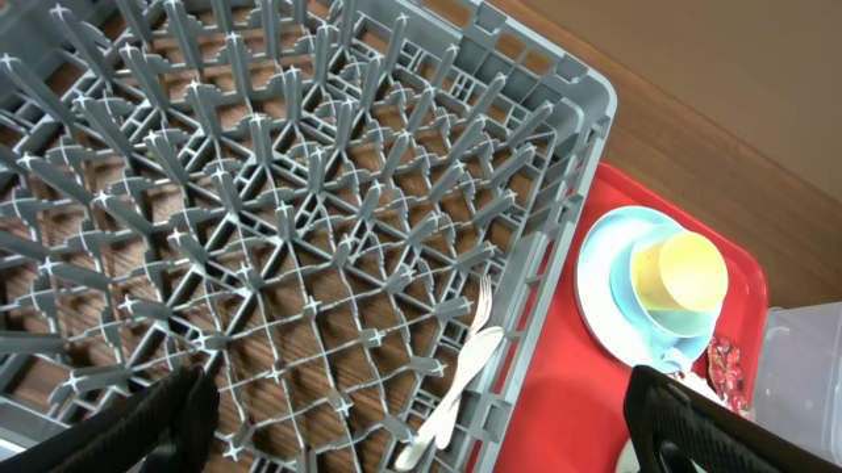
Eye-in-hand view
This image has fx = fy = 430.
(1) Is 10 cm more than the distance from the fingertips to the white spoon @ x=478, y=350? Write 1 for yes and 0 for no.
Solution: 0
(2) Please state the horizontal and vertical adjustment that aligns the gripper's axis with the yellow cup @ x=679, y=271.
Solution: right 23.8 cm and down 12.9 cm
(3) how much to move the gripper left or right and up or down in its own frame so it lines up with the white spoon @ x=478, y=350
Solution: right 4.7 cm and down 16.8 cm
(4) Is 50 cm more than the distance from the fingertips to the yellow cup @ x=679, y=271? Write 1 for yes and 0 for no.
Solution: 1
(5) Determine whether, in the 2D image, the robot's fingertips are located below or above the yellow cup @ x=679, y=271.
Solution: below
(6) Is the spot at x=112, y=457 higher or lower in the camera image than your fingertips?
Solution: lower
